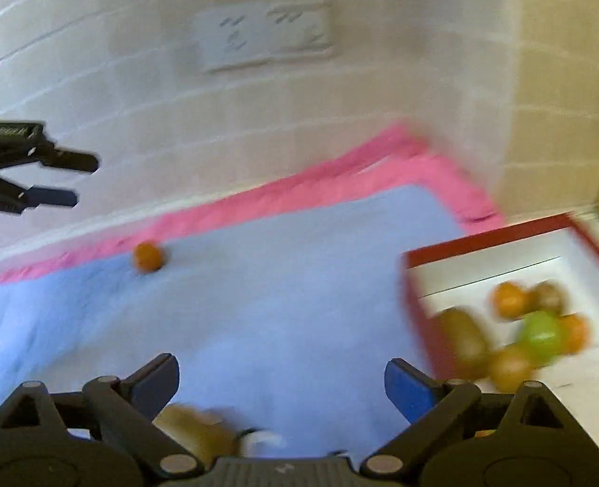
Question: How far does the spot at pixel (4, 243) sit from the red-walled white box at (423, 310)? Measure in centimetres. Answer in JSON.
Answer: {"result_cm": 64.1}

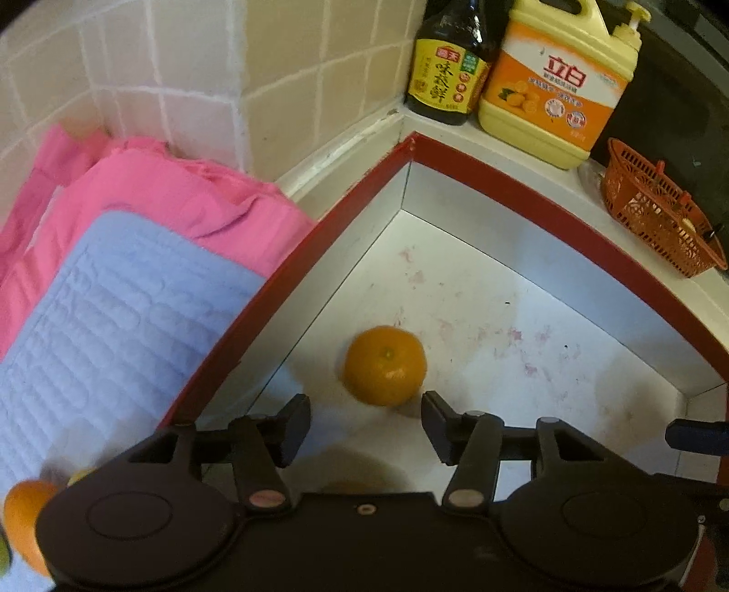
Question: How far does the red-rimmed box at (547, 214) sit from the spot at pixel (400, 82)? Measure in centimetres. Answer in JSON.
Answer: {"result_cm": 25.7}

